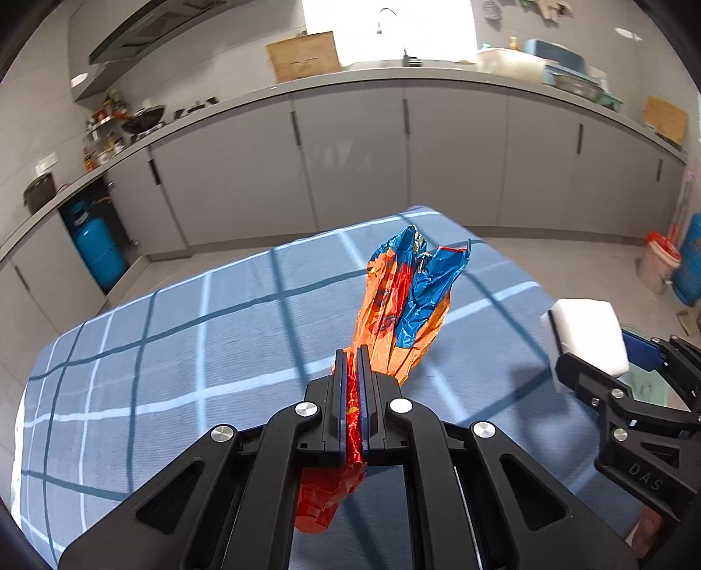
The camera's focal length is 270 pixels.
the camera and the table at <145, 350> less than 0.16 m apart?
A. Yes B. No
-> B.
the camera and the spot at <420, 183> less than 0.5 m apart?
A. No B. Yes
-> A.
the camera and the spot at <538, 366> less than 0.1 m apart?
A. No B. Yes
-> A.
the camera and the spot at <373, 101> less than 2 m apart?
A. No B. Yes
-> B.
